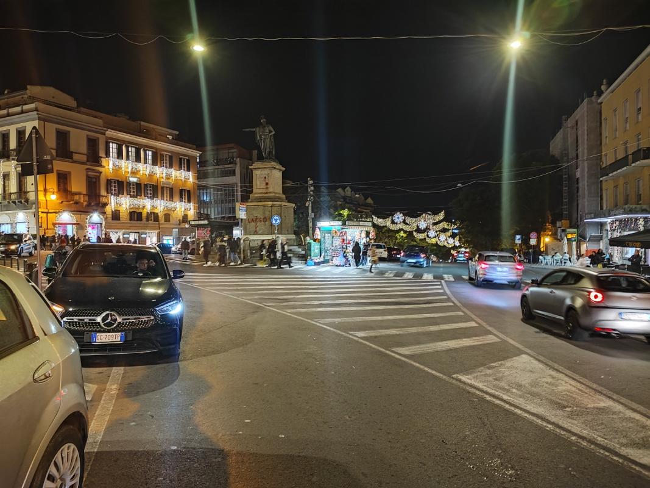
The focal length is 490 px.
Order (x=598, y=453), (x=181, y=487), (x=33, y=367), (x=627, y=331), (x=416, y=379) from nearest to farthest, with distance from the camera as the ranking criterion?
1. (x=33, y=367)
2. (x=181, y=487)
3. (x=598, y=453)
4. (x=416, y=379)
5. (x=627, y=331)

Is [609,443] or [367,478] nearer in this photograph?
[367,478]

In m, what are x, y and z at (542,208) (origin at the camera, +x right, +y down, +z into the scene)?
(22.75, -3.66, 50.75)

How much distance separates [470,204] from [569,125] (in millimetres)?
12685

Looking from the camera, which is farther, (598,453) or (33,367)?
(598,453)

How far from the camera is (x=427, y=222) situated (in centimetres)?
5628

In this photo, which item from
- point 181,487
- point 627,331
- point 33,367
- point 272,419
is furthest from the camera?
point 627,331

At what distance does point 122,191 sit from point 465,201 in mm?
38113

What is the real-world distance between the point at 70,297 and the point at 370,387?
4.23m

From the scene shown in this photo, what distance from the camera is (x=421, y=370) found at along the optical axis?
275 inches

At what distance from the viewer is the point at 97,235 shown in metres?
44.5

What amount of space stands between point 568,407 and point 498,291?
47.3 feet

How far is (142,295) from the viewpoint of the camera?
6.96m

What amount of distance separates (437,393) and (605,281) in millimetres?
5216

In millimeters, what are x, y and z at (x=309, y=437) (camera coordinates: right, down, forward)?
(-149, 1808, 4551)

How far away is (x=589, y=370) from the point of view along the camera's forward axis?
713 centimetres

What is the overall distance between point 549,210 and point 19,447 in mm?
56544

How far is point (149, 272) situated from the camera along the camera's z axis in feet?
27.1

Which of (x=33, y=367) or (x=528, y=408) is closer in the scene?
(x=33, y=367)

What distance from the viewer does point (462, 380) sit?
21.2 ft

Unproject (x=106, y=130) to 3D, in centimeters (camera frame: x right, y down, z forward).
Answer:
(-2261, -1168, 5016)

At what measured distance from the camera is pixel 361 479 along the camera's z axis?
12.3 ft

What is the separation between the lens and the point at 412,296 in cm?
1645
